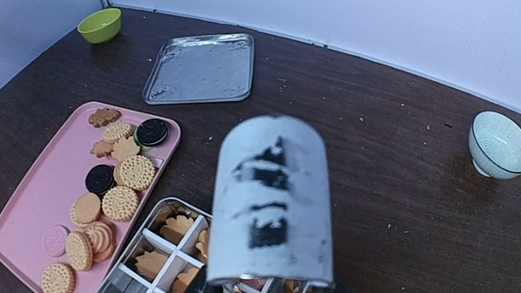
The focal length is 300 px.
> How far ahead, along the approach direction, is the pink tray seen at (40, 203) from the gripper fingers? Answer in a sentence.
Along the gripper's pointing direction, the pink tray seen at (40, 203) lies ahead of the fingertips by 19.1cm.
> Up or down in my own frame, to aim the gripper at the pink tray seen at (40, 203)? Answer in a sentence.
To aim directly at the pink tray seen at (40, 203), the end effector must shift, in its own frame, down.
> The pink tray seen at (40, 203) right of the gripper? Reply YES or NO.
NO.
